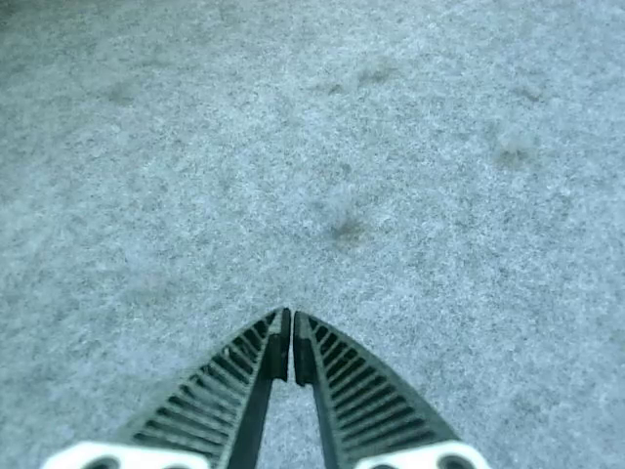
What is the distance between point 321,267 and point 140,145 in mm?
123

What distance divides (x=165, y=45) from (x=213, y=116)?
3.00 inches

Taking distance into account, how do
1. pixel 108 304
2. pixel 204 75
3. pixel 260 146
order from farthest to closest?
1. pixel 204 75
2. pixel 260 146
3. pixel 108 304

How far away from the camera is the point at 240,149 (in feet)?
0.776

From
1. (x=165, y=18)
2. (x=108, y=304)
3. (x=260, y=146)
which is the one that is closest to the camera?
(x=108, y=304)

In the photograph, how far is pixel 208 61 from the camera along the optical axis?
276 mm

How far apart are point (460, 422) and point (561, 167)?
0.464 ft

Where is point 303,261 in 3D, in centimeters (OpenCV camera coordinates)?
(-0.9, 1.2, 20.0)

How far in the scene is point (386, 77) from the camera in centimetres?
26.5

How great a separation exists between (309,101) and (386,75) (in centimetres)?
5.1

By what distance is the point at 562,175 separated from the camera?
0.738ft

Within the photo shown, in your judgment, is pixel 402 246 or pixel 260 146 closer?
pixel 402 246

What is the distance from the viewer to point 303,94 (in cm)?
25.9

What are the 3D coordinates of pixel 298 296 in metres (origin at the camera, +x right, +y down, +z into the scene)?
(-0.011, 0.027, 0.191)

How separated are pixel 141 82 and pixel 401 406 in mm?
252

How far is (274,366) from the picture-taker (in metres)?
0.113

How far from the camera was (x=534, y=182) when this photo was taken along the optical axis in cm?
22.3

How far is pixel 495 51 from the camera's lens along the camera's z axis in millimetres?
277

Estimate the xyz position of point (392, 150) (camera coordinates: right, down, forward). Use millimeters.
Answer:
(37, -45, 235)

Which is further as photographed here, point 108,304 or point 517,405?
point 108,304

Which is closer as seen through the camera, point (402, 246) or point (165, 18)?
point (402, 246)

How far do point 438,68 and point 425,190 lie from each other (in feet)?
0.307

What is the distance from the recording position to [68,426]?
0.539 feet
